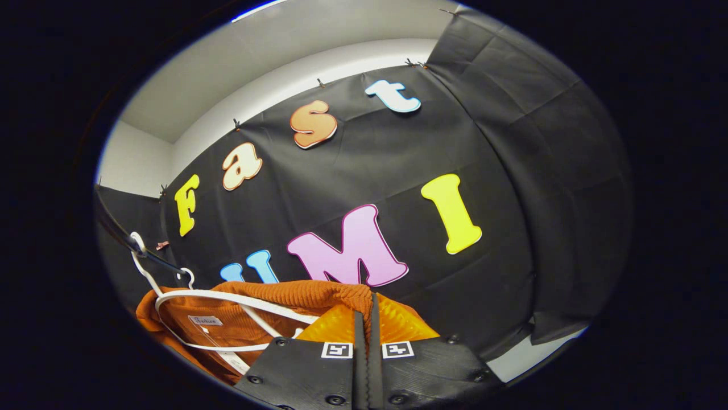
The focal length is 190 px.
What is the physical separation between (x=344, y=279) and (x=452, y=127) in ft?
2.50

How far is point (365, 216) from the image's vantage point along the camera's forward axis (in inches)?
21.16

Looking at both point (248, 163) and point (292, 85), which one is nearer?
point (248, 163)

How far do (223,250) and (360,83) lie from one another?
1079 mm

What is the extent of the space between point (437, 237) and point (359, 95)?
2.456 ft

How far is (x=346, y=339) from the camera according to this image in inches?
2.96

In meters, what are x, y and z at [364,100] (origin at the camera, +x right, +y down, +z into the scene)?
(-0.003, -0.545, 0.669)

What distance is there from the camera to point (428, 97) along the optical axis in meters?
0.66

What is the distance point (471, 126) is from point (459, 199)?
1.344 feet

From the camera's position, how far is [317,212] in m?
0.57

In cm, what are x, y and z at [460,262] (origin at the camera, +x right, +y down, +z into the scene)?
(29.9, 19.1, 49.6)

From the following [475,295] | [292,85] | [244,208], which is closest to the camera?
[475,295]

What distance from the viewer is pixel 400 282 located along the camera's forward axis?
1.613ft

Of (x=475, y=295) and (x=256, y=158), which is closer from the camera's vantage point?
(x=475, y=295)

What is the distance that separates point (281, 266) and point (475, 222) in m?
0.66

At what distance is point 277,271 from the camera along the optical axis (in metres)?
0.53

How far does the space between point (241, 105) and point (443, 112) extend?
1.57 m

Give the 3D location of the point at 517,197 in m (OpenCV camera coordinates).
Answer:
(0.593, -0.051, 0.525)

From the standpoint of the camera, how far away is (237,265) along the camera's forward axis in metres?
0.54

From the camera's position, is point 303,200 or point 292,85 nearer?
point 303,200

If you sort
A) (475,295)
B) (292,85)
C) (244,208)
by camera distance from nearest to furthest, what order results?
(475,295) < (244,208) < (292,85)

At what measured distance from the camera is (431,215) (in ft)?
1.74

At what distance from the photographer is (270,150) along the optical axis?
2.105 feet
